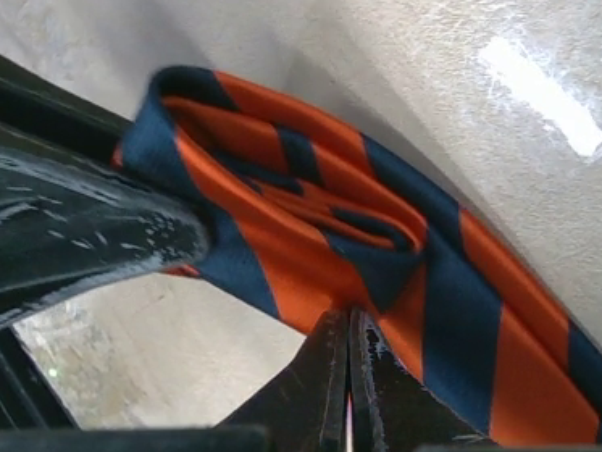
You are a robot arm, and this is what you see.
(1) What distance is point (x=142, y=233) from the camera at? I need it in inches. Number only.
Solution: 5.5
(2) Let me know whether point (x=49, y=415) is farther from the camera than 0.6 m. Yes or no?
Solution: No.
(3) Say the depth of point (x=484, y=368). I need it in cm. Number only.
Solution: 13.9
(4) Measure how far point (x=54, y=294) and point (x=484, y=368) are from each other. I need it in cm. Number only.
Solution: 9.7
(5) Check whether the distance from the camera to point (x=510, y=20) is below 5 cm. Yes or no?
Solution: No.
